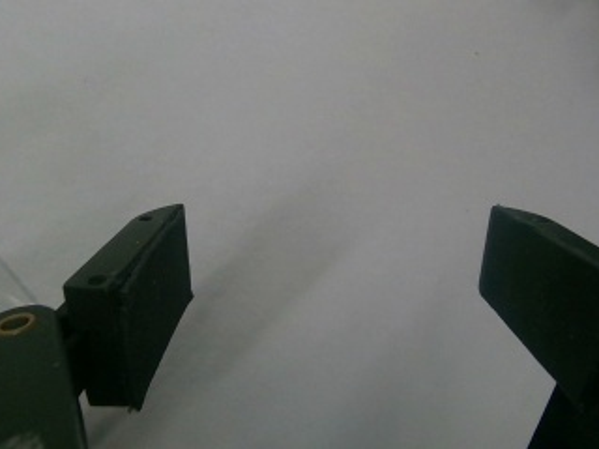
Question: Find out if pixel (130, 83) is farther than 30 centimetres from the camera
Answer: no

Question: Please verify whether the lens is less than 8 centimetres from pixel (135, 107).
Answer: no

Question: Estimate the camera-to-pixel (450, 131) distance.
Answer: 19.4 centimetres

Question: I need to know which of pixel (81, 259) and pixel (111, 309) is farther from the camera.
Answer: pixel (81, 259)

